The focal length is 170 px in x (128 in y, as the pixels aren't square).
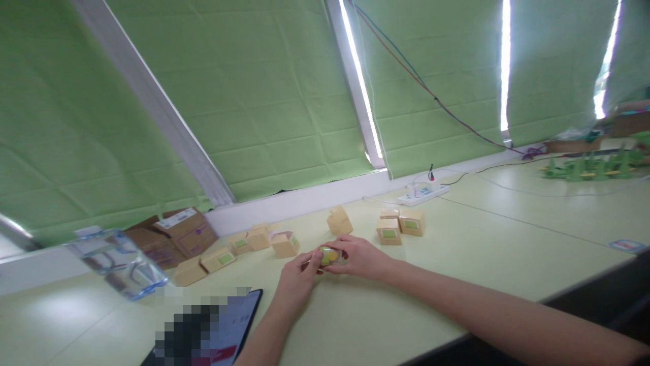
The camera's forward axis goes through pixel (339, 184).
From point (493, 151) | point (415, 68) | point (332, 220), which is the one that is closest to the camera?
point (332, 220)

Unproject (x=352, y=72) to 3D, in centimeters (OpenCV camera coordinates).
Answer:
(5.7, -63.5, 70.7)

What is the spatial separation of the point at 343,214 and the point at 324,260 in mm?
195

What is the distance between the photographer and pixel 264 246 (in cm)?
54.5

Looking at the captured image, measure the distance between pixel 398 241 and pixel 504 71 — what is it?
1.25m

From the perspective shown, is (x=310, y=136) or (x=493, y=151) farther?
(x=493, y=151)

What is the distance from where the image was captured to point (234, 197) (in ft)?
2.60

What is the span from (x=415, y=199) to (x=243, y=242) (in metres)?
0.63

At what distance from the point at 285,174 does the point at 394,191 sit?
0.55 meters

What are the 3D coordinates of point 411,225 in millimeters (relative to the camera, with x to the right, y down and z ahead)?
(185, 134, 421)

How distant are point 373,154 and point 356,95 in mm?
353

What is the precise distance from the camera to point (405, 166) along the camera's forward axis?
0.80 metres

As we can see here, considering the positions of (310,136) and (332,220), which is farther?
(310,136)

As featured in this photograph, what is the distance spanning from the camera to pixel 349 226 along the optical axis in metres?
0.51

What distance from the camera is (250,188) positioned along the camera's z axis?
0.82 m

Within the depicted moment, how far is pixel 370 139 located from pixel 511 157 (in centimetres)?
75.8

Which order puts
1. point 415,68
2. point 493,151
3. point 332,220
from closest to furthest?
point 332,220 → point 415,68 → point 493,151

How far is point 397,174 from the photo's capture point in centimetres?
80.1

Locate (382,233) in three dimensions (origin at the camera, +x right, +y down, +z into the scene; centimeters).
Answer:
(10.7, 15.6, 40.6)

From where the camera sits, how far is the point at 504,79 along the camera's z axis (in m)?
0.86

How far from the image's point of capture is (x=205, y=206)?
0.75 m

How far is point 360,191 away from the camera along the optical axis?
79.5cm
